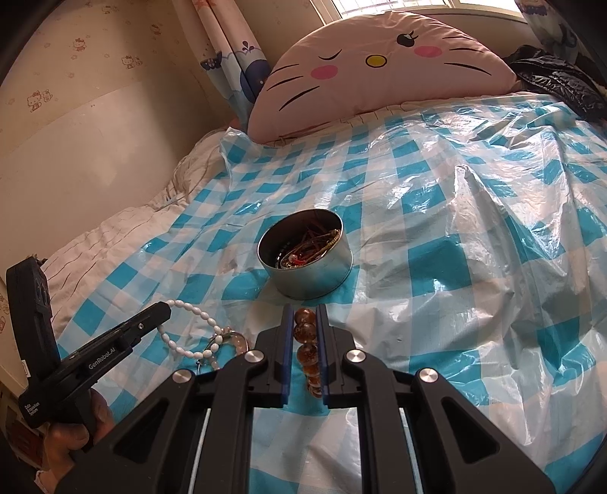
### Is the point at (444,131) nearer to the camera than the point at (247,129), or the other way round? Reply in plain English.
Depth-wise, of the point at (247,129) and the point at (444,131), the nearer is the point at (444,131).

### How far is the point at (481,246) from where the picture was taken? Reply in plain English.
The distance from the camera to the point at (481,246) comes out to 16.9cm.

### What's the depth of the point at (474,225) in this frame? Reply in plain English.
The distance from the camera to the point at (474,225) comes out to 18.5cm.

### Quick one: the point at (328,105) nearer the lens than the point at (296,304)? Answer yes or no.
No

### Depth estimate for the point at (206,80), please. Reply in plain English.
From the lens, the point at (206,80) is about 96.2cm away.

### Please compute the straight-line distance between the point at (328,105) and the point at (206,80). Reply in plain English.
From the point at (328,105) to the point at (206,80) it is 81.9cm.

